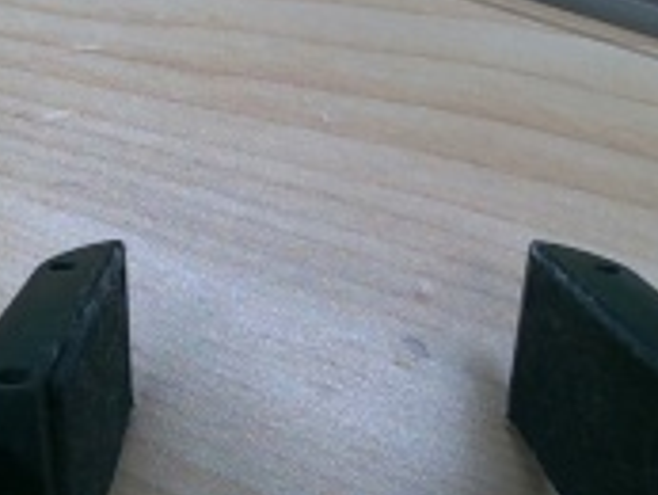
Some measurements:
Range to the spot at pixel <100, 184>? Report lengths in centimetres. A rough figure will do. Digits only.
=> 12
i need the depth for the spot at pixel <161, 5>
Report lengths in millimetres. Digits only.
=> 143
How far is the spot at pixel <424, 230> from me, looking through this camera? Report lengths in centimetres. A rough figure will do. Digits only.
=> 12
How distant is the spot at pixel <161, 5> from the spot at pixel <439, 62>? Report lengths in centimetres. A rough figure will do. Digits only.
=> 5
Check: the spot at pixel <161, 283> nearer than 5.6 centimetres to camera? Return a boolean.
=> false
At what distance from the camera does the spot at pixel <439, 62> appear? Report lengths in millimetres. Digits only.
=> 140
